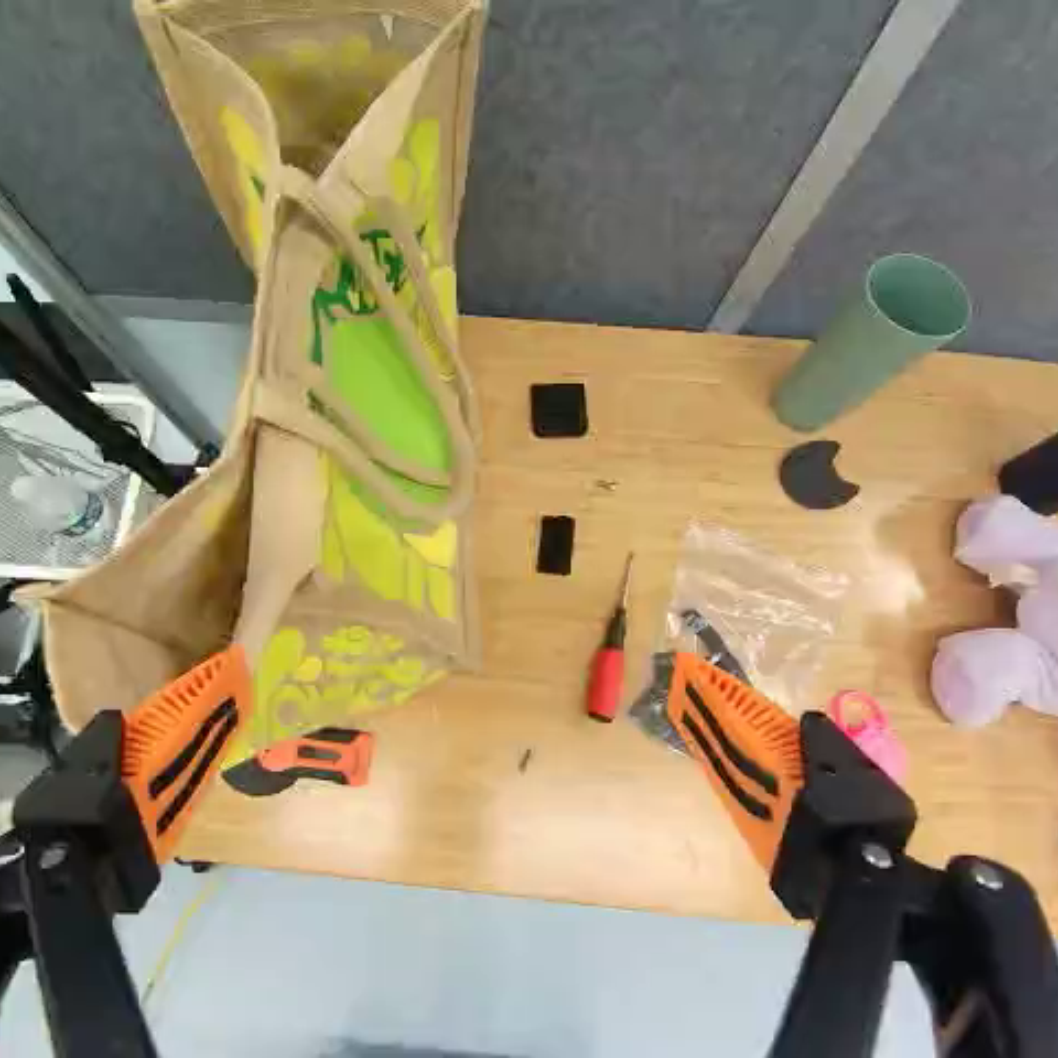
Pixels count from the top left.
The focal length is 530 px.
Query: Does the width of the green cup seen at (x=873, y=340) exceed 3.7cm?
Result: Yes.
Query: Now find how far the red screwdriver seen at (x=609, y=668) is from the green cup seen at (x=873, y=340).
Result: Approximately 35.9cm.
